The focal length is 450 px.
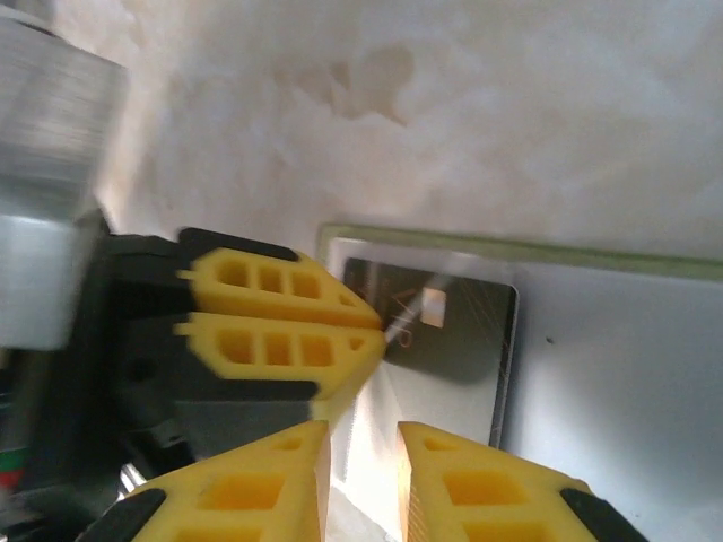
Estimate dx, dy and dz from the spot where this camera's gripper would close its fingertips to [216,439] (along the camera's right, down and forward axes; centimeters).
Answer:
(-3.9, 0.8, 2.2)

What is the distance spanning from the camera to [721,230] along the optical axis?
0.10 m

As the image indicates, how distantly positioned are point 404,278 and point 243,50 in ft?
0.47

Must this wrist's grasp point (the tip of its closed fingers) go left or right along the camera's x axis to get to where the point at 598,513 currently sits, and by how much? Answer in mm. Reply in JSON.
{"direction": "right", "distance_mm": 30}

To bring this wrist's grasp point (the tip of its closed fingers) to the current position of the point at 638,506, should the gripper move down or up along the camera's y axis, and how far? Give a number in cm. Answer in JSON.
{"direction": "down", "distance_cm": 2.2}

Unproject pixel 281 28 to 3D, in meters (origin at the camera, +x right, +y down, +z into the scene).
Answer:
(-0.035, -0.107, 0.192)

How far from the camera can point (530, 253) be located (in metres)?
0.13

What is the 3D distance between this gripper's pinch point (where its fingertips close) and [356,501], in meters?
0.10

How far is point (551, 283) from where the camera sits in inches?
4.84

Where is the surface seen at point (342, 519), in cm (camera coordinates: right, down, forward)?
(-0.8, 9.8, 17.7)

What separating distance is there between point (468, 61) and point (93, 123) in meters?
0.11

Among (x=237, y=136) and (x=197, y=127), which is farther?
(x=197, y=127)

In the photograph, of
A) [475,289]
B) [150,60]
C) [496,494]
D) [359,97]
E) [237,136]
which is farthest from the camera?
[150,60]

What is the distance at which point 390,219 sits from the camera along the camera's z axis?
0.520 ft

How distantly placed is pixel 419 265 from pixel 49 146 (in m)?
0.11

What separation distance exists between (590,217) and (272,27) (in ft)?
0.52

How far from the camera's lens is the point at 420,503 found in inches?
2.48

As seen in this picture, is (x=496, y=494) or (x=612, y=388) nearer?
(x=496, y=494)

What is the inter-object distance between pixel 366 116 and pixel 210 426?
0.12m

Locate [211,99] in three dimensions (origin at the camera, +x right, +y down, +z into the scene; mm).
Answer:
(-78, -91, 229)

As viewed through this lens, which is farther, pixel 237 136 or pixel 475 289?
pixel 237 136

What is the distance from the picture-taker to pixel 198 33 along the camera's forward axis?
235mm

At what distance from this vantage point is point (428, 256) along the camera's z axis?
149mm

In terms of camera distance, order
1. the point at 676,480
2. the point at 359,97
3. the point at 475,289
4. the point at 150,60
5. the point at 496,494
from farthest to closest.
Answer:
the point at 150,60 → the point at 359,97 → the point at 475,289 → the point at 676,480 → the point at 496,494

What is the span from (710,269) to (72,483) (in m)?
0.14

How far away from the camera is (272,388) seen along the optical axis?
114 millimetres

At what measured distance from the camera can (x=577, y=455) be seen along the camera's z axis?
0.12 metres
